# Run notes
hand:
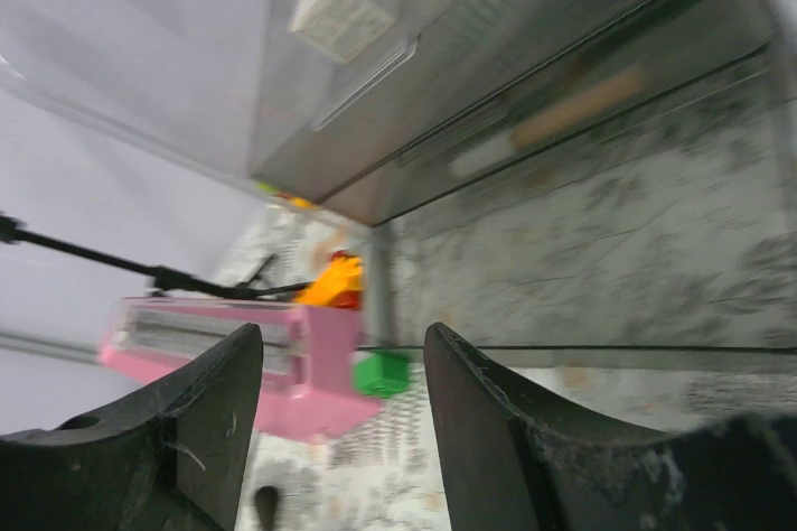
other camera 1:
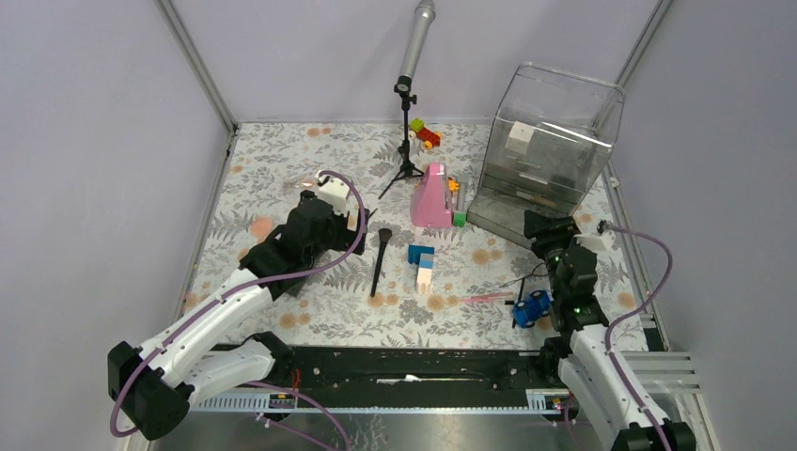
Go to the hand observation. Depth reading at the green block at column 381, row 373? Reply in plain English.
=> The range from the camera to the green block at column 381, row 373 is 346 mm.
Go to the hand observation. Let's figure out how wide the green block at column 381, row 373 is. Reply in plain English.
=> Edge to edge, the green block at column 381, row 373 spans 41 mm.
